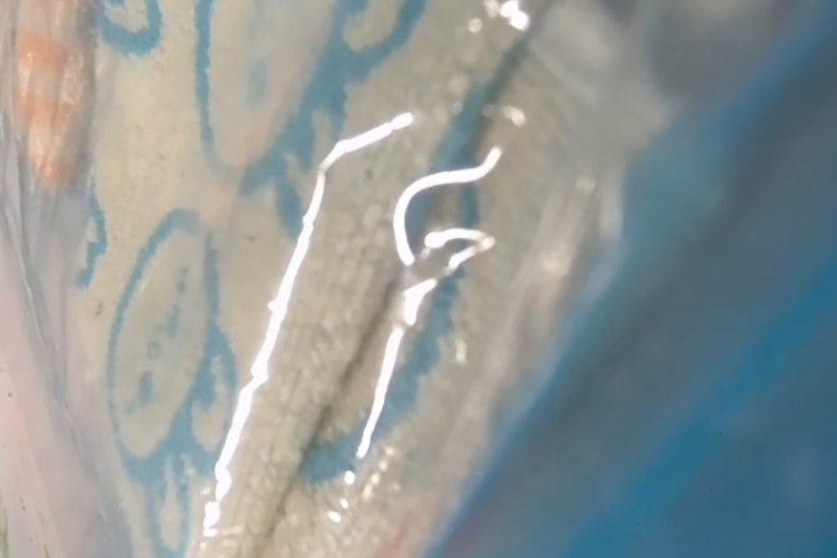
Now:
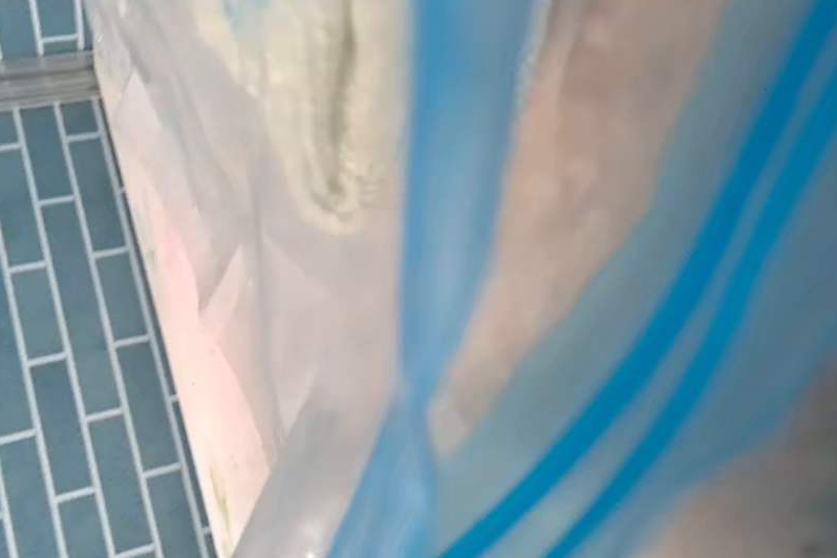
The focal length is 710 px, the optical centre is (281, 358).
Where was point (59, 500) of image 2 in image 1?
out of view
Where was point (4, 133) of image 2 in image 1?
out of view
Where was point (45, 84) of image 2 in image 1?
out of view
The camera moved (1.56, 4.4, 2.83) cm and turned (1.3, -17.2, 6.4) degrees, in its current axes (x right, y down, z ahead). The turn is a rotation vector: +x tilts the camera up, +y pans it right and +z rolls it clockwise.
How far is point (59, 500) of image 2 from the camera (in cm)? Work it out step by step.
In image 1: out of view, so can't triangulate
Depth ≈ 65.7 cm
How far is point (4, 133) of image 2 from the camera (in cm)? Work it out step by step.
In image 1: out of view, so can't triangulate
Depth ≈ 73.8 cm
